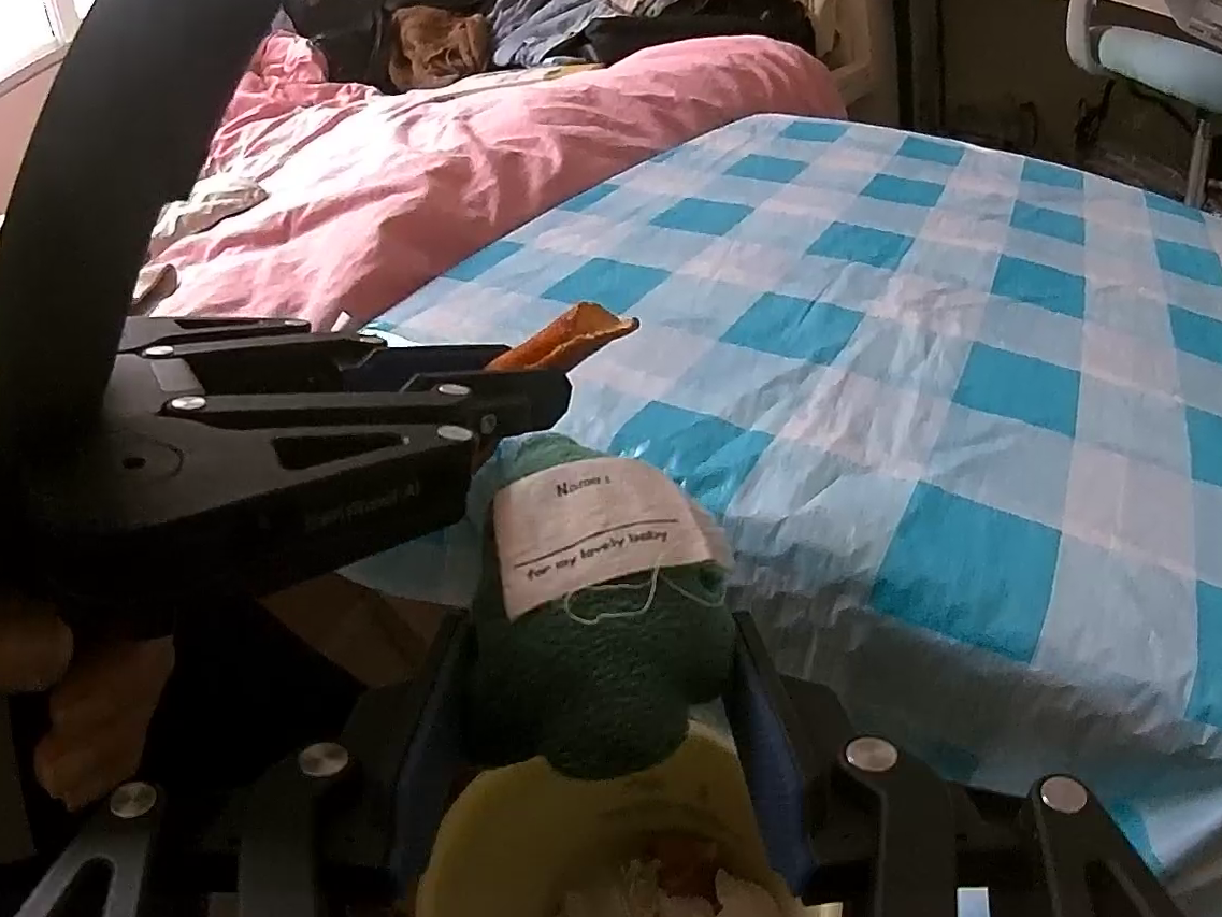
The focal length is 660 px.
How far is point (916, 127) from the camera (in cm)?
113.0
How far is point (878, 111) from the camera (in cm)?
104.8
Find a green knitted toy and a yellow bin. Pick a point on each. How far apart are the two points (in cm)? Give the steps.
Green knitted toy: pixel (599, 691), depth ~ 9.1 cm
Yellow bin: pixel (528, 832), depth ~ 37.2 cm
Offset across the image ~ 20.1 cm
Depth offset = 37.2 - 9.1 = 28.1 cm
Total distance = sqrt(offset across the image**2 + depth offset**2) = sqrt(20.1**2 + 28.1**2) = 34.5 cm
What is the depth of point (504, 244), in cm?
42.2
